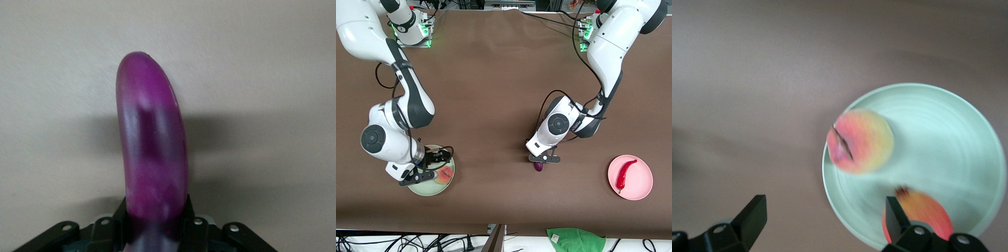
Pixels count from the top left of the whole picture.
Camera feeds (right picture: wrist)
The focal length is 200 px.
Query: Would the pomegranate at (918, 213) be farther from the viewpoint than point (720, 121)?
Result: nope
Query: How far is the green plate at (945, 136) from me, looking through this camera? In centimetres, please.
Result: 27.7 cm
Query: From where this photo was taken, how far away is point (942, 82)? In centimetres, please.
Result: 27.5 cm
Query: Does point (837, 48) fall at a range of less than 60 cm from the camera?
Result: yep
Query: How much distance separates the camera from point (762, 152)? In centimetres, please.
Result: 32.9 cm
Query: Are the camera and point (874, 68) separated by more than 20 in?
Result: nope
